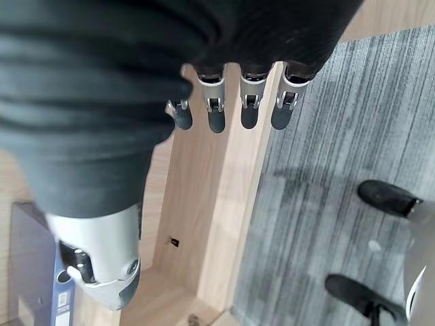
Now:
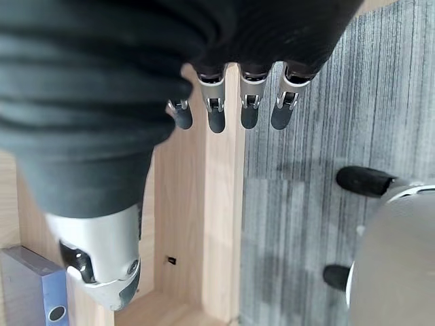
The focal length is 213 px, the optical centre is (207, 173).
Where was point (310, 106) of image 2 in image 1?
[345, 112]
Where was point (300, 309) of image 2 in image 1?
[294, 311]
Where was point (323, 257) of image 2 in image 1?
[329, 265]
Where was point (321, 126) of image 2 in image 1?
[352, 135]
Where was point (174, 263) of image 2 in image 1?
[176, 245]
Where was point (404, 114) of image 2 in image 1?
out of view
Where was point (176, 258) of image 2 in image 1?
[179, 240]
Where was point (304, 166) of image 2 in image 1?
[326, 172]
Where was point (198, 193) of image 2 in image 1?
[212, 181]
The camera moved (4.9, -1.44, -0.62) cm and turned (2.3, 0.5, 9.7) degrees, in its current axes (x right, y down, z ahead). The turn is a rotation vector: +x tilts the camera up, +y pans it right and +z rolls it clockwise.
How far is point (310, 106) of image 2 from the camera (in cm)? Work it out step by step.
Same point in image 1: (345, 112)
Lens distortion: small
Without the rotation = (345, 112) rotated by (-2.3, -0.5, -9.7) degrees = (329, 100)
Disparity in x = 329 - 310 = 19 px
Pixels from centre = 329 - 207 = 122 px
Depth = (focal length · move right - pixels from centre · move ahead) / disparity = (213 · 4.9 - 122 · (-0.62)) / 19 = (1043.7 - (-75.64)) / 19 = 1119.34 / 19 = 58.9 cm
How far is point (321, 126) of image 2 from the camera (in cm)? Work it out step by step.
Same point in image 1: (352, 135)
Lens distortion: small
Without the rotation = (352, 135) rotated by (-2.3, -0.5, -9.7) degrees = (340, 121)
Disparity in x = 340 - 321 = 19 px
Pixels from centre = 340 - 207 = 133 px
Depth = (focal length · move right - pixels from centre · move ahead) / disparity = (213 · 4.9 - 133 · (-0.62)) / 19 = (1043.7 - (-82.46)) / 19 = 1126.16 / 19 = 59.3 cm
